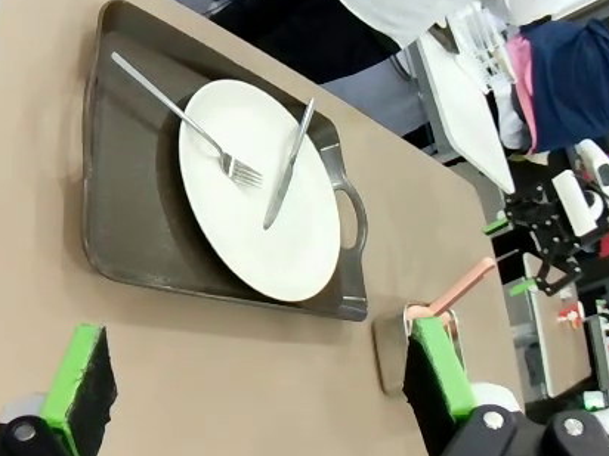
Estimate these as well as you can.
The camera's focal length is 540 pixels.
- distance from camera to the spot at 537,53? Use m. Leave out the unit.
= 2.092
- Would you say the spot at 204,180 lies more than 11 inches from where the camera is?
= Yes.
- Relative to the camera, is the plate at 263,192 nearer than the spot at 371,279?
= Yes.
